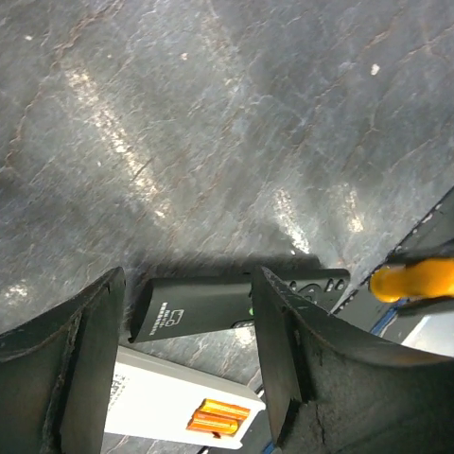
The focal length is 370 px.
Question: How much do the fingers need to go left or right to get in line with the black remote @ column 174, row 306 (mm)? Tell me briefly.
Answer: About 6 millimeters left, I think.

